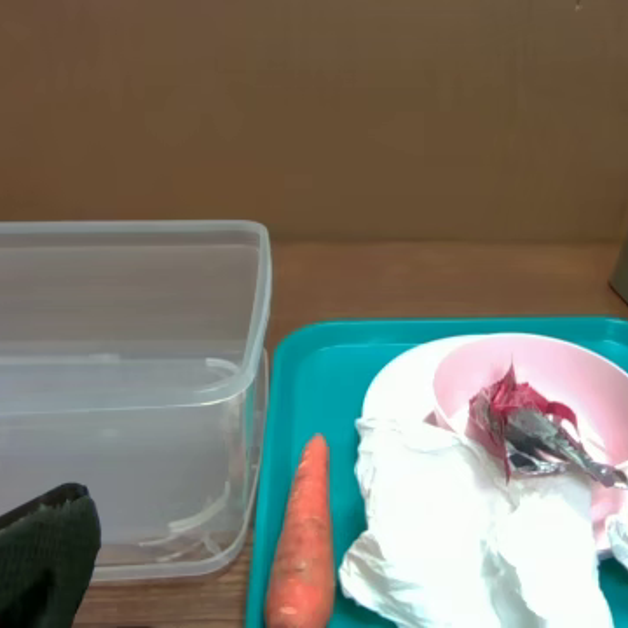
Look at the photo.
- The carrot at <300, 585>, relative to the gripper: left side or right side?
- Left.
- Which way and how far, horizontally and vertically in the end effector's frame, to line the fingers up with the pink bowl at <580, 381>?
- Right 13.4 cm, down 12.4 cm.
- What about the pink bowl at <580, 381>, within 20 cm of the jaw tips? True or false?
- False.
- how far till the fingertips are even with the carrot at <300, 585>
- Roughly 8.8 cm.
